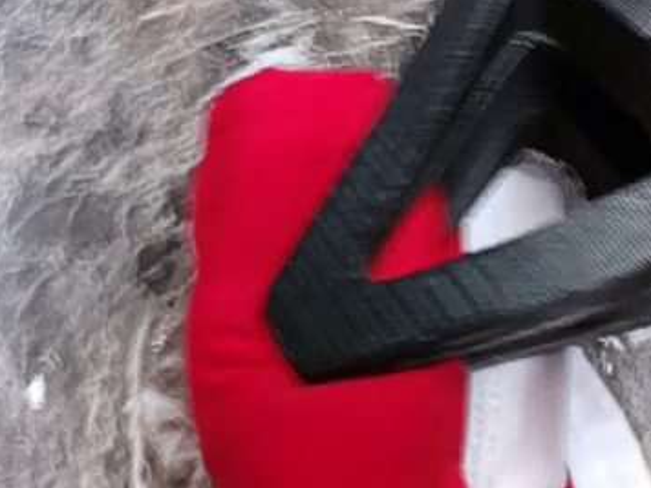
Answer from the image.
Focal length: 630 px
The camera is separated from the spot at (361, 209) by 0.082 m.
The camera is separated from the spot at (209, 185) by 0.092 m.
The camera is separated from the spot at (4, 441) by 0.099 m.
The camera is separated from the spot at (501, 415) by 0.104 m.
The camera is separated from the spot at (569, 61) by 0.087 m.
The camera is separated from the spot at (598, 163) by 0.105 m.
